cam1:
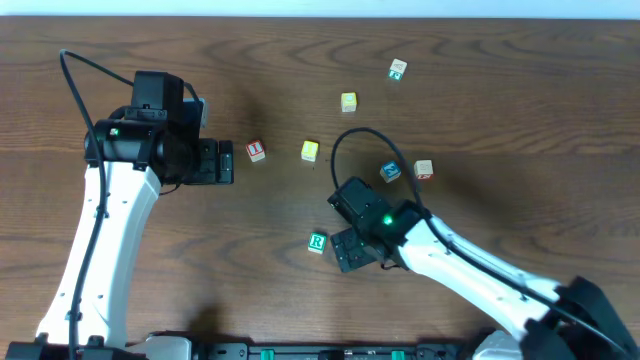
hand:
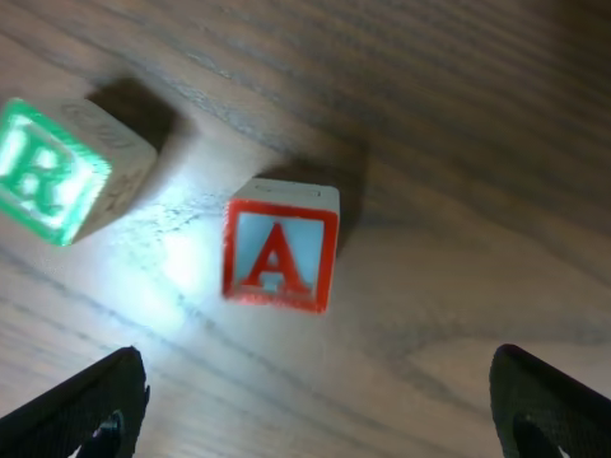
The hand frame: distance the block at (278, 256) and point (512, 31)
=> 9.3 cm
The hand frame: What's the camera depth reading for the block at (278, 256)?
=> 10.4 cm
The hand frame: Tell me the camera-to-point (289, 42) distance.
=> 12.1 cm
